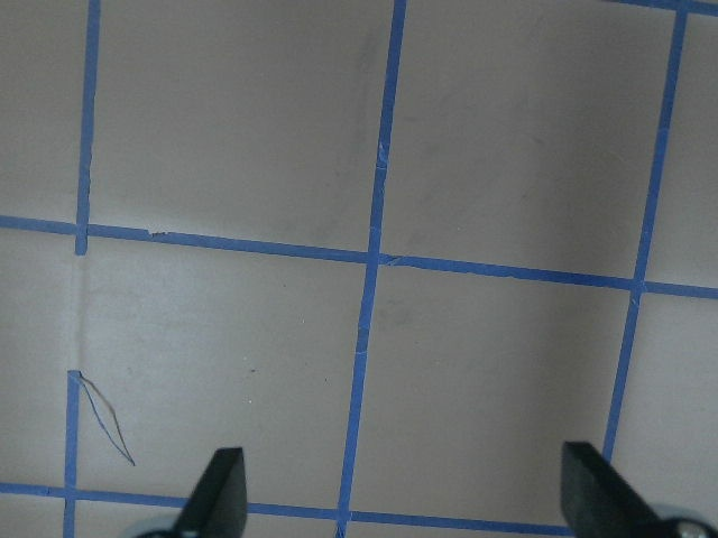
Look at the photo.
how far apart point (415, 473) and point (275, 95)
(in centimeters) 35.6cm.
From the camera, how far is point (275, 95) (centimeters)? 43.1cm.
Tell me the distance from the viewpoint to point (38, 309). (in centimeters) 44.6cm.
